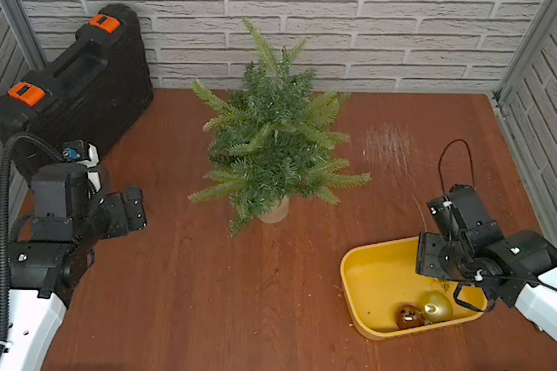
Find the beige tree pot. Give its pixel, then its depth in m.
(281, 211), 0.970 m
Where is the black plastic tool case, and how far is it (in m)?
(90, 90), 0.935 m
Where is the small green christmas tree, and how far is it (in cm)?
(267, 145), 82.8 cm
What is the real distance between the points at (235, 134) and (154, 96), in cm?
53.1
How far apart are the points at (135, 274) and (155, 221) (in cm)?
11.9
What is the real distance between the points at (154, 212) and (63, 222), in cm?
45.4
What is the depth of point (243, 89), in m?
0.825
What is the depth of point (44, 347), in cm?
48.6
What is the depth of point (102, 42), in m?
0.940
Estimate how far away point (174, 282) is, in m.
0.916
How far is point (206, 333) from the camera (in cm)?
85.8
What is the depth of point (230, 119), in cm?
78.9
